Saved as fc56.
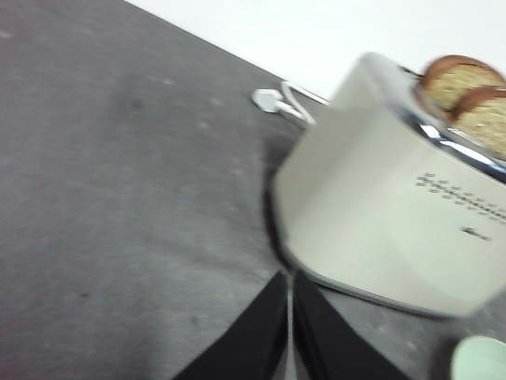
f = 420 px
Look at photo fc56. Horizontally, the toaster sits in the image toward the right.
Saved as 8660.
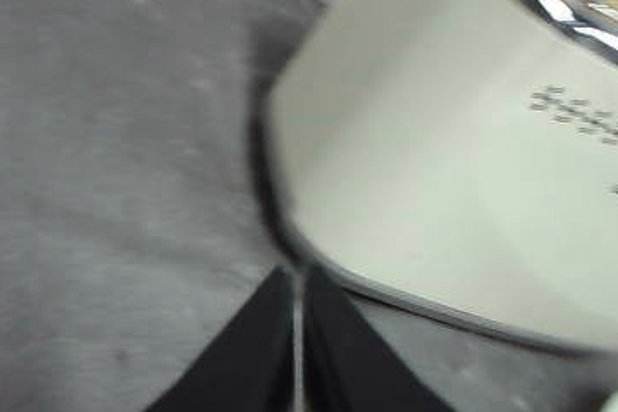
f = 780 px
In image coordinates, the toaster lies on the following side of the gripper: right.
